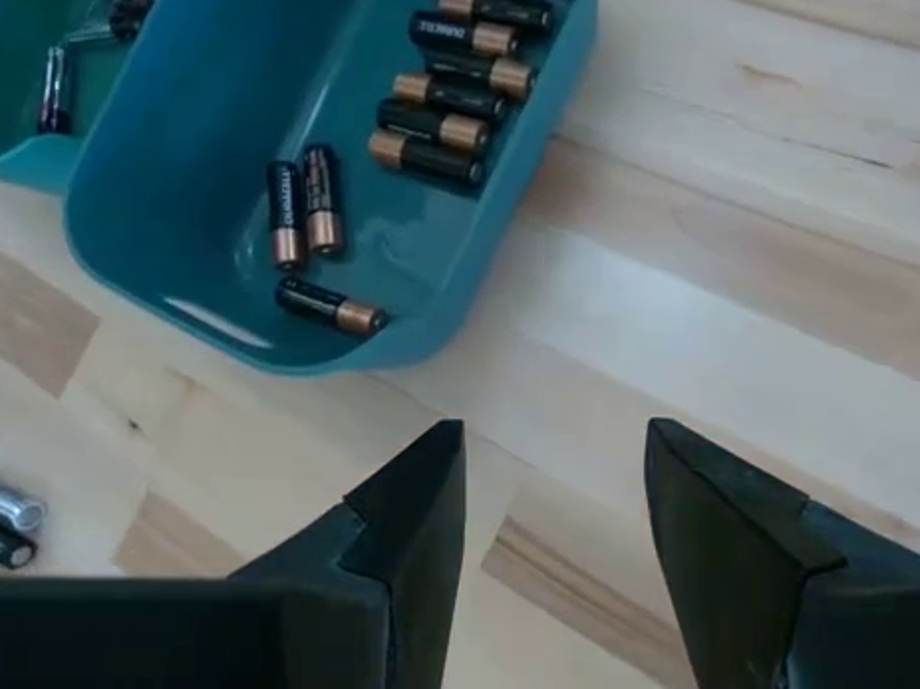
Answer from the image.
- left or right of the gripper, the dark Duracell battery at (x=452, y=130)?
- Left.
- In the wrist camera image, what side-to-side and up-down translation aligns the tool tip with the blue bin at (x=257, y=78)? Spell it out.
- Left: eleven centimetres and up: seven centimetres.
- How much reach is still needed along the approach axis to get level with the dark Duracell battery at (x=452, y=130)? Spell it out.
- Eighteen centimetres.
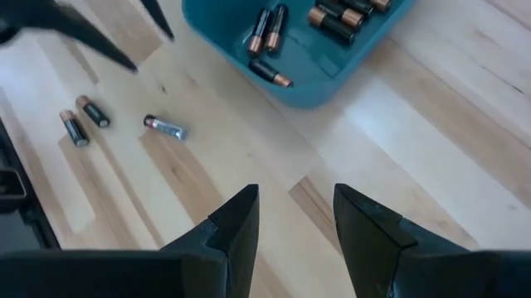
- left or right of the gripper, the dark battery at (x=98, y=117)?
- Left.
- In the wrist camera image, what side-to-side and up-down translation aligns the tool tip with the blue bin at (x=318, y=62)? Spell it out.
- Right: four centimetres and up: five centimetres.
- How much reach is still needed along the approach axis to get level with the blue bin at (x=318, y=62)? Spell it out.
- Eighteen centimetres.
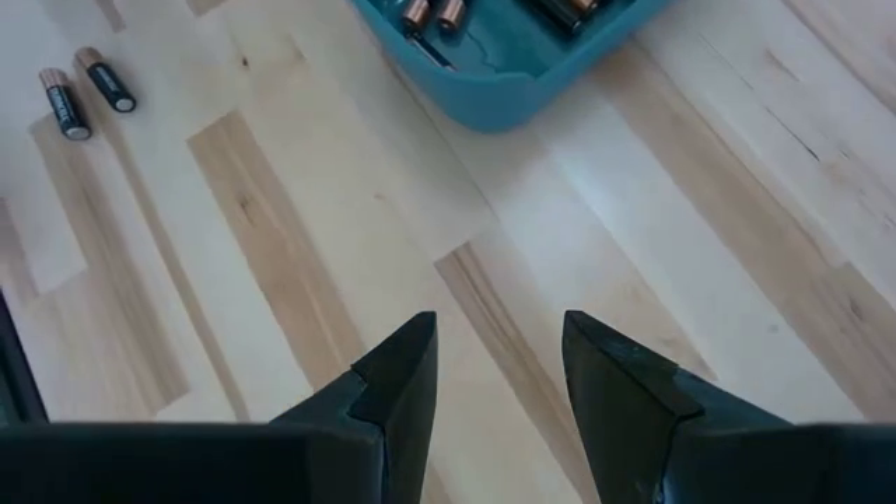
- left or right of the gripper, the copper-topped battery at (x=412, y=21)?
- Left.
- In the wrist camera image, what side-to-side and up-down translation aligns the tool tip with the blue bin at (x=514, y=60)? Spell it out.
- Right: two centimetres and up: seven centimetres.
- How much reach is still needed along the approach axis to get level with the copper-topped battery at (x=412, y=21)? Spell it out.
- Twenty centimetres.
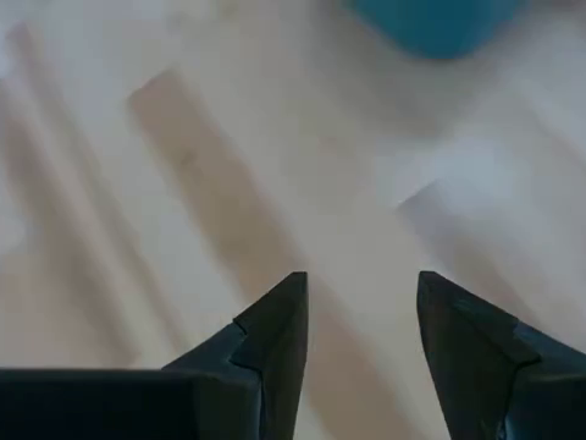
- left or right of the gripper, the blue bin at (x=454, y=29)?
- Right.
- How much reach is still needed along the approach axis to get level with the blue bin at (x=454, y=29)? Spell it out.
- Twelve centimetres.
